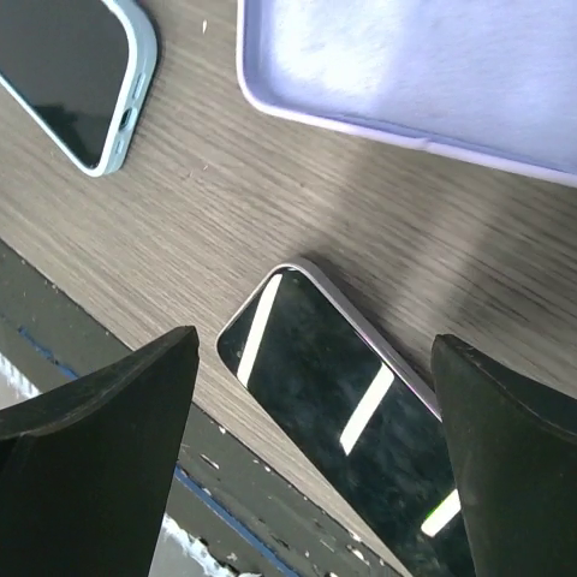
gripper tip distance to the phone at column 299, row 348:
3.4 cm.
